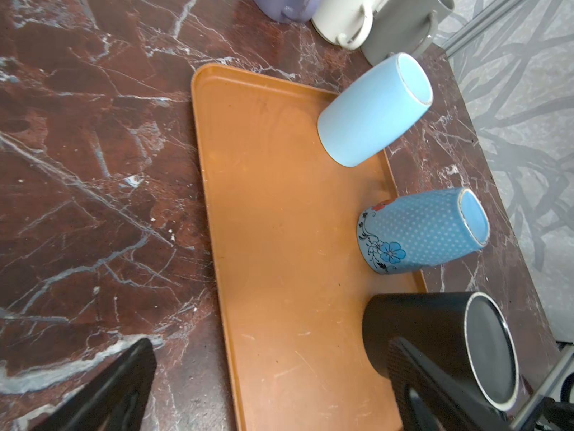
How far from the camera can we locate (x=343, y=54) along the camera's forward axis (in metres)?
0.400

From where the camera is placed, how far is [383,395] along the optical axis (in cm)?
25.8

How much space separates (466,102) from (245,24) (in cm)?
68.0

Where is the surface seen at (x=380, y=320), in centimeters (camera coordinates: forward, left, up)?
(25.4, -9.4, -10.0)

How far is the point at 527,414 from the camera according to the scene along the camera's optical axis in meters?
0.397

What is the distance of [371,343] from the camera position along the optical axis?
256 millimetres

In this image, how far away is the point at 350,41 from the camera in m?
0.374

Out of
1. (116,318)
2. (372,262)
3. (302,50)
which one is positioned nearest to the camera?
(116,318)

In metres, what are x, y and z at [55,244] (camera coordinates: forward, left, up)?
(0.151, 0.155, -0.018)

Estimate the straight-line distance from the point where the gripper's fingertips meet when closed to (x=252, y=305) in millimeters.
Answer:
119

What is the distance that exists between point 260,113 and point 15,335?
0.843ft

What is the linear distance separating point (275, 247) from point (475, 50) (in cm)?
80.4

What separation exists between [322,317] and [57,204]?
9.27 inches

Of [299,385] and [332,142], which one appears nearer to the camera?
[299,385]

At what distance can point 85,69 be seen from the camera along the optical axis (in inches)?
7.39

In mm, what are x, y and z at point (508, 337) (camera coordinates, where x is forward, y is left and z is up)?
(226, -193, -100)

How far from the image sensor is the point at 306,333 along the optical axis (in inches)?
9.02

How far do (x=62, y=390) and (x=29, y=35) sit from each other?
0.789 ft

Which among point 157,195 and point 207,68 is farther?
point 207,68

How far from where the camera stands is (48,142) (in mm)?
163

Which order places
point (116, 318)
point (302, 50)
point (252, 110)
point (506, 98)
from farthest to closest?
point (506, 98) > point (302, 50) > point (252, 110) > point (116, 318)

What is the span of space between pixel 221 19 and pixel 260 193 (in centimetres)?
20.7

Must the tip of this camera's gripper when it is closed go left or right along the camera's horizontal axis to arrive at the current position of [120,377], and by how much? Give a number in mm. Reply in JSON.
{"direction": "left", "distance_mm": 44}

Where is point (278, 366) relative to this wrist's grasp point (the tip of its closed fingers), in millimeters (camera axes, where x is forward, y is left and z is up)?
(113, 1, -70)

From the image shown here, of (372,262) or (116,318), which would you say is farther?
(372,262)

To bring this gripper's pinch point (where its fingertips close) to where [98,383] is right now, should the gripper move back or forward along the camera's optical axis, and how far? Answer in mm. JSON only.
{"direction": "back", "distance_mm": 28}

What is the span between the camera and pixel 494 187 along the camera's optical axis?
0.587 meters
